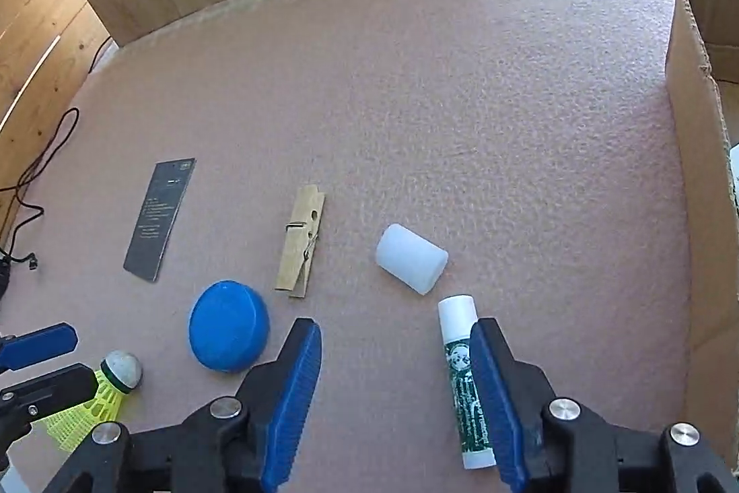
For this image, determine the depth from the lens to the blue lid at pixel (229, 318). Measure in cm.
20.1 centimeters.
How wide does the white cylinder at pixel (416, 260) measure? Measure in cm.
2.1 centimeters.
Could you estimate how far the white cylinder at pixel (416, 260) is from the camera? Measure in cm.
18.2 centimeters.
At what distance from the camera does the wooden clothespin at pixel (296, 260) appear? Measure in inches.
8.2 inches.
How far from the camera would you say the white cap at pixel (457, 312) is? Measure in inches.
6.4 inches.
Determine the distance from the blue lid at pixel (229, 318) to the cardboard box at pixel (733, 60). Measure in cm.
30.4 centimeters.
